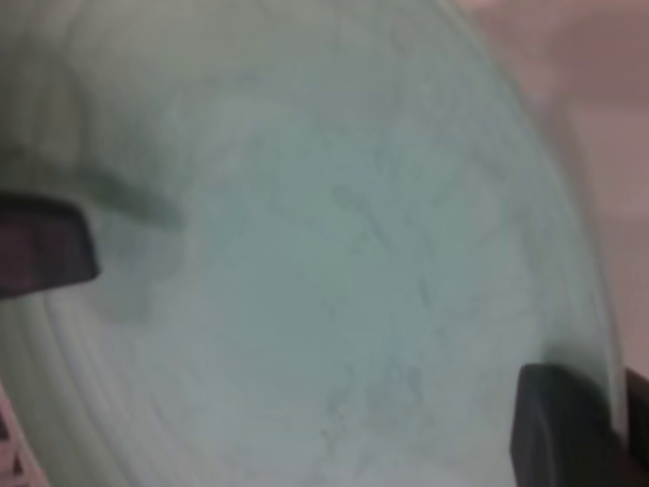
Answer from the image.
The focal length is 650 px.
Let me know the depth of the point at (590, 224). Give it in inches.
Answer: 8.0
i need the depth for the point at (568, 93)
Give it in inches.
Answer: 8.2
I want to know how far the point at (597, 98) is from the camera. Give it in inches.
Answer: 7.9
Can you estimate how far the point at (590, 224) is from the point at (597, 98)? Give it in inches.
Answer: 1.5
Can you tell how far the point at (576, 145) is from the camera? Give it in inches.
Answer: 8.1
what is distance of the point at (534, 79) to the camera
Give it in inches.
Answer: 8.6
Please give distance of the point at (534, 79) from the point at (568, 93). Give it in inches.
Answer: 0.5
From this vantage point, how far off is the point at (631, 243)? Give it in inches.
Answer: 7.6
